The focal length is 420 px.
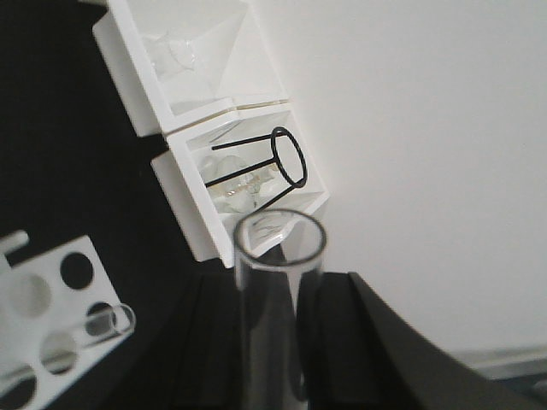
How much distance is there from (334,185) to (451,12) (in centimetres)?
27.3

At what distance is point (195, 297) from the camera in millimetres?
100

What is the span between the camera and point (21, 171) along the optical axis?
1.195ft

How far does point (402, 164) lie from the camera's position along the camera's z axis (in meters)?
0.59

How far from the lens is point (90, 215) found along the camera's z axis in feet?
1.33

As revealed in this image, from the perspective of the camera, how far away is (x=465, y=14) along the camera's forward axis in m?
0.52

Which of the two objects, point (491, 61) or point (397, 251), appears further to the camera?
point (397, 251)

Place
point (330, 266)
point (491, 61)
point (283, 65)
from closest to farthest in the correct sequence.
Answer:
point (491, 61) → point (283, 65) → point (330, 266)

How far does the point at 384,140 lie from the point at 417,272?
0.20 meters

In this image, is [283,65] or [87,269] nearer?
[87,269]

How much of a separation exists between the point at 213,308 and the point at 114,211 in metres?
0.37

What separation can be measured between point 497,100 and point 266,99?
289mm

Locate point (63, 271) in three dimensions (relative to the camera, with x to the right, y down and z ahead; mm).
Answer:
(-128, 49, 261)

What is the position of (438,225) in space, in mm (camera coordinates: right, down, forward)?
(233, 48, 599)

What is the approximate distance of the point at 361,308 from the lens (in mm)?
94

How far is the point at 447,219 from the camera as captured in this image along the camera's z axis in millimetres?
592

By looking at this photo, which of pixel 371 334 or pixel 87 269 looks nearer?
pixel 371 334

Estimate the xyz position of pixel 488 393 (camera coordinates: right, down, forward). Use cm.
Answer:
(3.2, 3.1, 6.4)

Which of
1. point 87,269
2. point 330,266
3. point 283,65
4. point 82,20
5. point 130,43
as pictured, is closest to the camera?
point 87,269

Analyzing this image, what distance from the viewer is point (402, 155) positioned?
0.59 m

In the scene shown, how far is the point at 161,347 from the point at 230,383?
0.02 meters

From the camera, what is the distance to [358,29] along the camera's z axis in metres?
0.57

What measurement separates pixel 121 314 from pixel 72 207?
153mm
